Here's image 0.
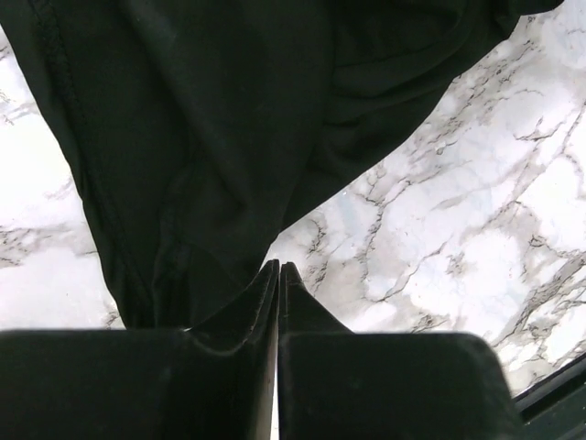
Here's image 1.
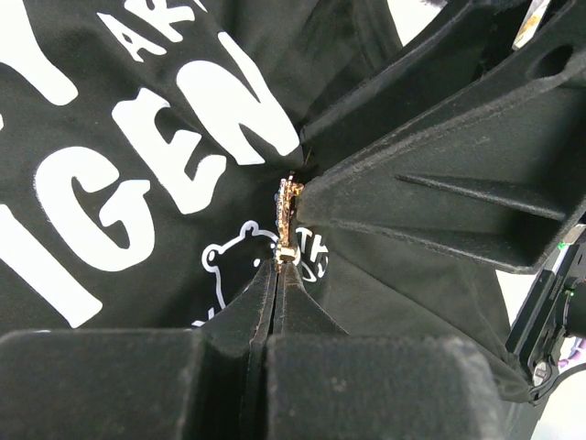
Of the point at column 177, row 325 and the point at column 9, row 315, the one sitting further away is the point at column 177, row 325.
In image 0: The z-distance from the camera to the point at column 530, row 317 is 253 millimetres.
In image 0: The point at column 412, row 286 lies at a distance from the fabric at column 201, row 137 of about 153 millimetres.
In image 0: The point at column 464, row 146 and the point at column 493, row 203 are 43 millimetres apart.
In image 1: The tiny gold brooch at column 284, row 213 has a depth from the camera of 132 millimetres.
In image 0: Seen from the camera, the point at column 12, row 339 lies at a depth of 34 millimetres.
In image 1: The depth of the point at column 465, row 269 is 273 millimetres.
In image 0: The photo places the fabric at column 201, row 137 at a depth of 133 millimetres.
